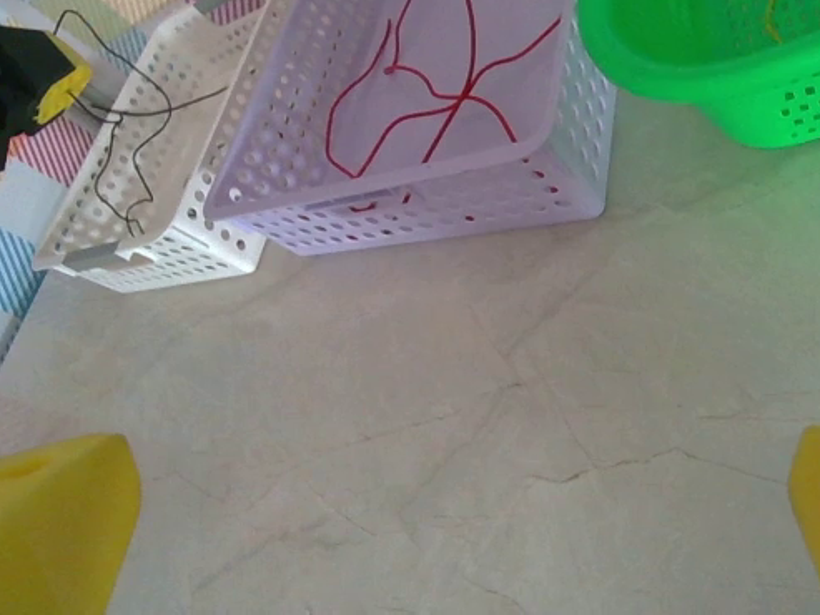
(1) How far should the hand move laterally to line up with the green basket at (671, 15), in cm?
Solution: Right by 11.2 cm.
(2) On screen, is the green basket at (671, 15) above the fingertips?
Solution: Yes.
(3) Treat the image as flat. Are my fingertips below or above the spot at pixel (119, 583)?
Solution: Above.
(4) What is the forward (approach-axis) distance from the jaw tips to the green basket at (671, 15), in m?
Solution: Approximately 0.285 m.
